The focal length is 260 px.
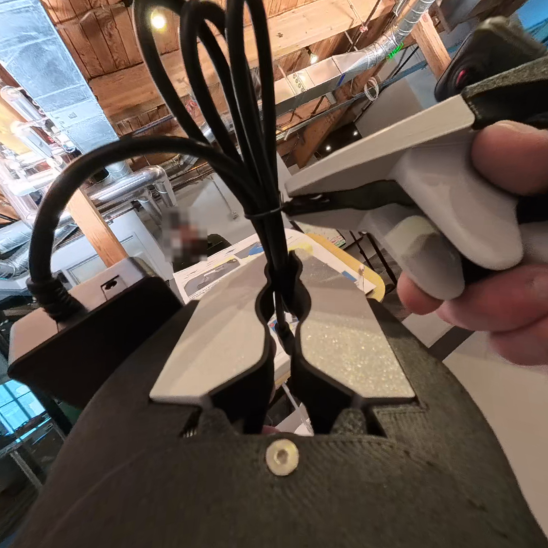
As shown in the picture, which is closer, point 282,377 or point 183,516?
point 183,516

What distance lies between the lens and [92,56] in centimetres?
241.7

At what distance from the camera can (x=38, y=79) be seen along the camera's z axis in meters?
1.510

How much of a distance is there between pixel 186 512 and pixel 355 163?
9.6 cm

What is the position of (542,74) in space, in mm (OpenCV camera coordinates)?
(86, -64, 80)

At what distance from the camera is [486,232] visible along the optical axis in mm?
81

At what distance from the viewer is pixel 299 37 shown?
3.098 metres

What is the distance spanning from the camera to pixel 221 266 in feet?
1.925

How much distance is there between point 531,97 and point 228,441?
0.133 m

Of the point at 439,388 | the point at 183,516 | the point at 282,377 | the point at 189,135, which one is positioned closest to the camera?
the point at 183,516

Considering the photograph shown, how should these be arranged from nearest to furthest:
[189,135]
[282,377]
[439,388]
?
1. [439,388]
2. [189,135]
3. [282,377]

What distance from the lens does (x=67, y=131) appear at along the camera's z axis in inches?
75.65

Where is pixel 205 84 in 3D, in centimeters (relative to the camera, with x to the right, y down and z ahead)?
(-1.9, -5.4, 7.6)

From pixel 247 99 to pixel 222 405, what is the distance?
0.277 ft

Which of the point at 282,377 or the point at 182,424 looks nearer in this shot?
the point at 182,424

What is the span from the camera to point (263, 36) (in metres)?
0.077

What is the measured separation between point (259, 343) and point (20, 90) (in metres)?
2.667

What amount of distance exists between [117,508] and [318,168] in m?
0.097

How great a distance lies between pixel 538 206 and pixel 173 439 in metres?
0.127

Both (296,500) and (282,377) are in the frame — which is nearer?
(296,500)

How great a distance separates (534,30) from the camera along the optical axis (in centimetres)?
444.9

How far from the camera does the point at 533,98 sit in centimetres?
8.2

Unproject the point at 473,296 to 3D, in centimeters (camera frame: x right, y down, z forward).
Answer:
(8.5, 0.9, 10.8)
